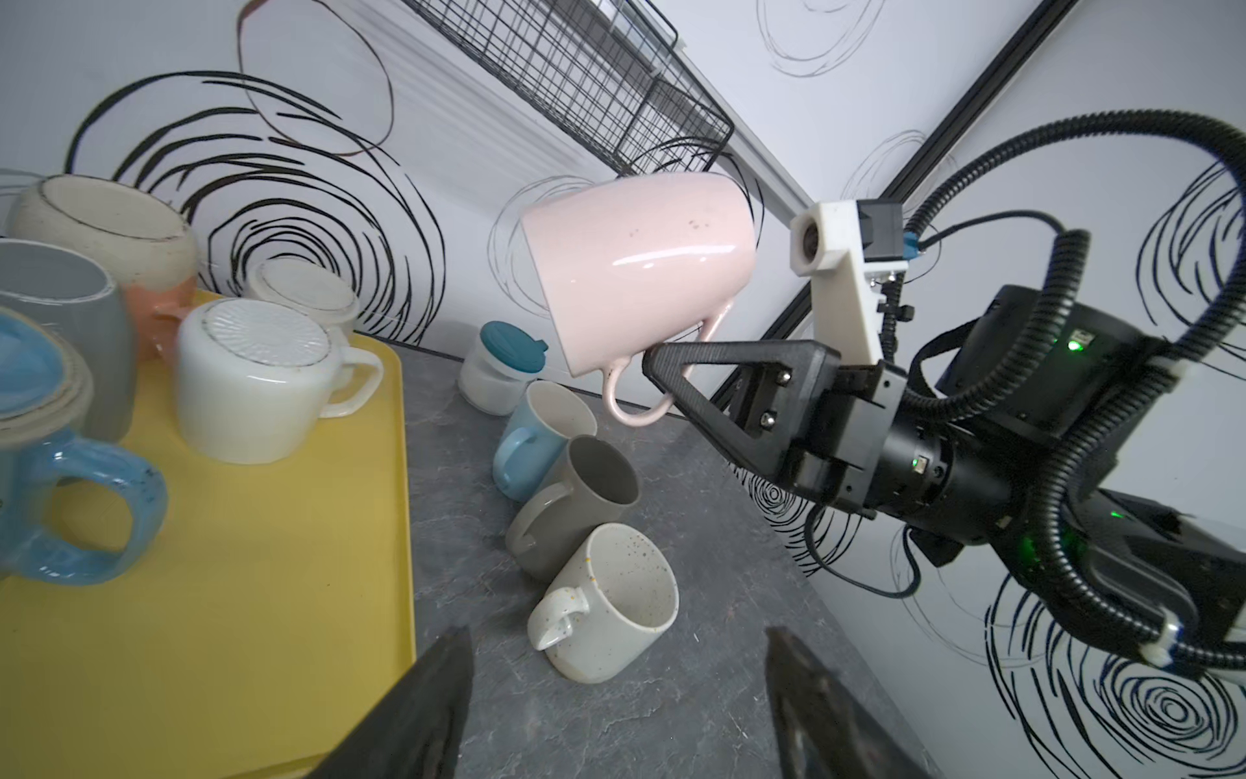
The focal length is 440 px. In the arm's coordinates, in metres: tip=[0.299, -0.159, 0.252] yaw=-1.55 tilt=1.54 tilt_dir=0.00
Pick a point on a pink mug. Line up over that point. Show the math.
Pink mug: pixel (640, 269)
Where the gripper would land: below the image
Offset right in the image ≈ -0.014 m
Offset up in the image ≈ 0.133 m
Image right, in the arm's axes = (cos(yaw), sin(yaw)) = (cos(-1.55), sin(-1.55)) = (0.021, -1.000)
Image up, in the arm's axes = (-sin(yaw), cos(yaw)) = (1.000, 0.021)
Move = offset right * image right + offset up * image up = -0.014 * (0.021, -1.000) + 0.133 * (1.000, 0.021) = (0.133, 0.017) m
New position = tip + move = (0.299, -0.159) + (0.133, 0.017) = (0.432, -0.142) m
Length of the move = sqrt(0.133^2 + 0.017^2) = 0.134 m
Lined up to begin with (within 0.02 m)? 0.134 >= 0.02, so no
